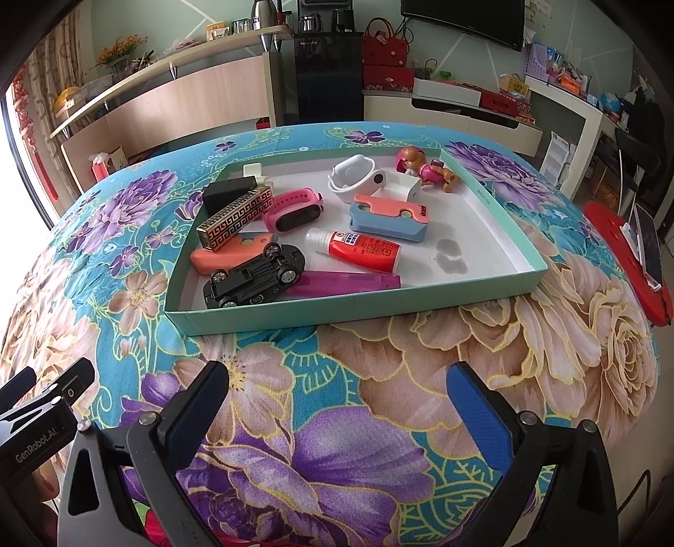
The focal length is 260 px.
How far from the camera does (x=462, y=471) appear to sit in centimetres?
10.6

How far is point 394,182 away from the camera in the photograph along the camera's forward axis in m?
0.232

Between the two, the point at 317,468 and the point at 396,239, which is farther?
the point at 396,239

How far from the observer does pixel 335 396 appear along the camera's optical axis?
0.141 metres

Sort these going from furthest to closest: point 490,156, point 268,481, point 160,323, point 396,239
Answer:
point 490,156 → point 396,239 → point 160,323 → point 268,481

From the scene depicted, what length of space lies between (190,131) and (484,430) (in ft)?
5.835

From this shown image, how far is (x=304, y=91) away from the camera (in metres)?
0.988

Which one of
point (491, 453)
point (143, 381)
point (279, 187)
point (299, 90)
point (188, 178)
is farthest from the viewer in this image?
point (299, 90)

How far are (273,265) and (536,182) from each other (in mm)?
433

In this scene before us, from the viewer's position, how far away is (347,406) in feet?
0.448

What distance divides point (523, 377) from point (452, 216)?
0.567ft

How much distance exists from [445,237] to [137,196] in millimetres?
459

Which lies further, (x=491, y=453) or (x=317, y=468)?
(x=317, y=468)

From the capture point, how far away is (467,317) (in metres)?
0.169

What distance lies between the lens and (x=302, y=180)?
0.293 meters

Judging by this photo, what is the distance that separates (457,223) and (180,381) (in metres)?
0.277

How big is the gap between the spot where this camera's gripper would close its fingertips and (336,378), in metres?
0.025

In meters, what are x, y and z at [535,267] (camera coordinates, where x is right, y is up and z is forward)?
(0.169, 0.019, 0.170)

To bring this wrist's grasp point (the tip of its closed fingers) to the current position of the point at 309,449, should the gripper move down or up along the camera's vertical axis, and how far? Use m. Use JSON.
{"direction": "down", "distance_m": 0.051}

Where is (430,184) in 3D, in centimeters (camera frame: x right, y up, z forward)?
(11.5, 12.6, 27.9)

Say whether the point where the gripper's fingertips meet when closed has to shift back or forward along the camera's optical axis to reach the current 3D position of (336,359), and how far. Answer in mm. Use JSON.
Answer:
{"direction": "forward", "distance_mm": 26}

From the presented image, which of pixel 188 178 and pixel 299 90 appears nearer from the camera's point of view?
pixel 188 178

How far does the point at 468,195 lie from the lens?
10.16 inches

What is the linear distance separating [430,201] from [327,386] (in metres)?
0.221

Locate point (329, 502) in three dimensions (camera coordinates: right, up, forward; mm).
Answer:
(-3, -112, 101)

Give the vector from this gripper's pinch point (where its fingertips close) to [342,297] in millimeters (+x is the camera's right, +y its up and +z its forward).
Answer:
(3, 32, 19)

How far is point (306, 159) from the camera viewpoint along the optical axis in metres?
0.296
